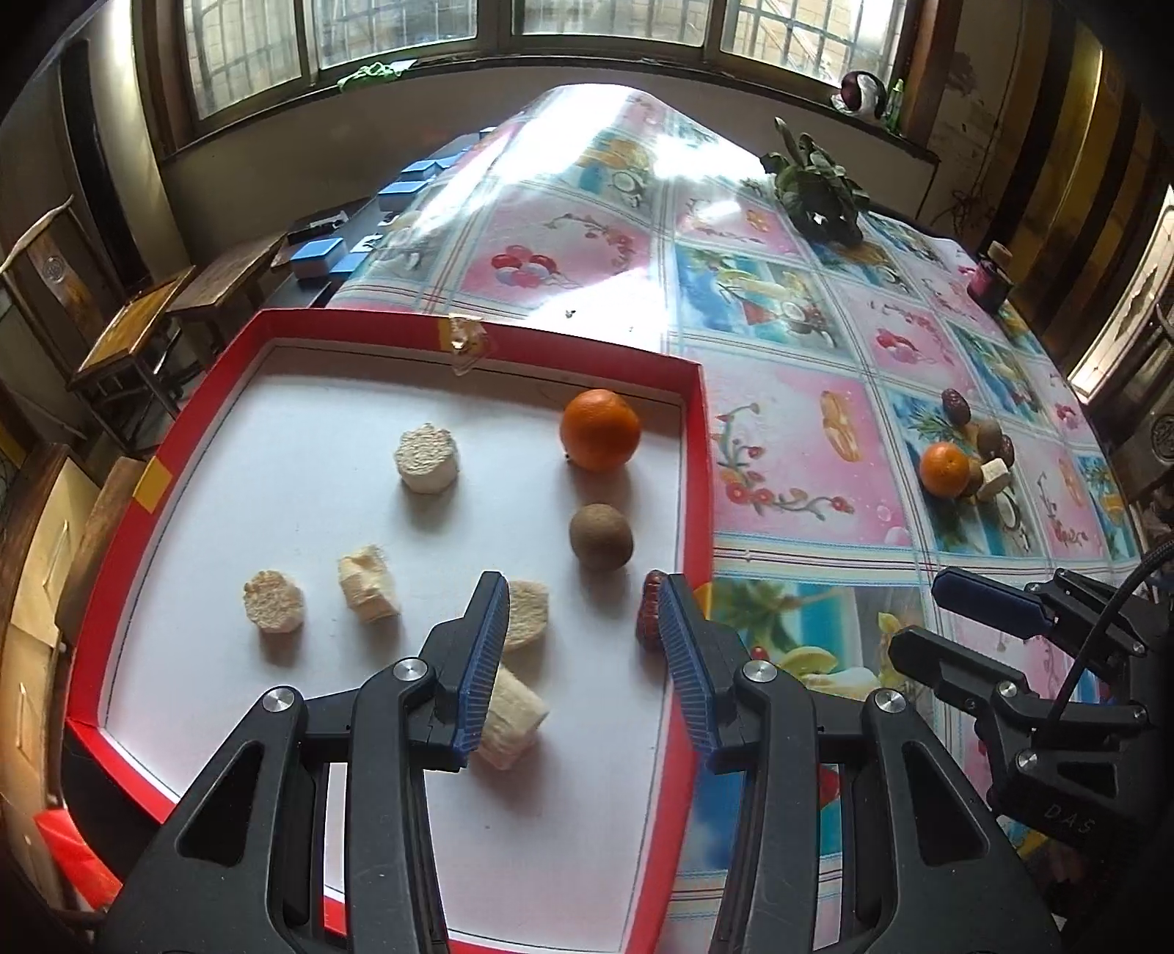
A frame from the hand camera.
Q1. What is the camera-frame offset (left/right, up/down, forward/back) of the red-rimmed tray @ (x=275, y=468) relative to the kiwi @ (x=601, y=534)? (Unit: cm)
A1. 15.7 to the left, 2.5 up, 2.1 forward

Q2. Does the kiwi stay within the width that fits between gripper fingers opened to 1.2 cm?
A2. Nope

